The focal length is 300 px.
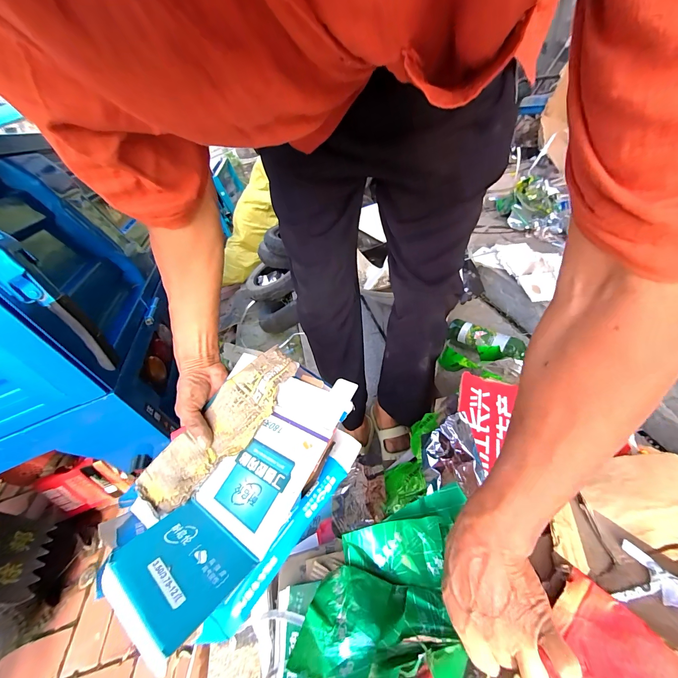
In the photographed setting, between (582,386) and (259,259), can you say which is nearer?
(582,386)

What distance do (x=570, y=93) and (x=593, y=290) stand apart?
0.10 meters

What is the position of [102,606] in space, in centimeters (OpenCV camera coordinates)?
(-61.4, 69.2, 78.1)

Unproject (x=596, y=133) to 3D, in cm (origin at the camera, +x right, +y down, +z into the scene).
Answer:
(10.8, -8.6, 12.6)

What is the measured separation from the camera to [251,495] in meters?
0.29

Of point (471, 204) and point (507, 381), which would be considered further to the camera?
point (507, 381)

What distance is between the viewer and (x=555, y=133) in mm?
1412

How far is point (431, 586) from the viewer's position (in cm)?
32.4

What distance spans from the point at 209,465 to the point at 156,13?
0.34 meters

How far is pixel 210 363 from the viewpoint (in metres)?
0.40

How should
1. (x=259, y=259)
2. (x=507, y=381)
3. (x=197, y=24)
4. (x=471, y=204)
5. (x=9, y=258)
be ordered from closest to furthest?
(x=197, y=24)
(x=9, y=258)
(x=471, y=204)
(x=507, y=381)
(x=259, y=259)

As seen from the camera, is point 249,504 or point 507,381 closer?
point 249,504

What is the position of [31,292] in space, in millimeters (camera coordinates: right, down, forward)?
(-334, -51, 328)

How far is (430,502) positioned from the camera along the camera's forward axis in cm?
35.8

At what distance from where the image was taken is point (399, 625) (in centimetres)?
32.3

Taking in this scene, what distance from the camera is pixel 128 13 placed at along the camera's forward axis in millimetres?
143

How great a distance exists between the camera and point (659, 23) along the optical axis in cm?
9.3

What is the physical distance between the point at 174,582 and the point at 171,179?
329mm

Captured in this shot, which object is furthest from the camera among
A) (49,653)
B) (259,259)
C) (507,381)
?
(259,259)

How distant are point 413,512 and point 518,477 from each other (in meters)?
0.18

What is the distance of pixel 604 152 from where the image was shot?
125 millimetres

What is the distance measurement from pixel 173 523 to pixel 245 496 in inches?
2.72

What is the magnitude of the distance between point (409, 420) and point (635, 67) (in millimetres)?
629
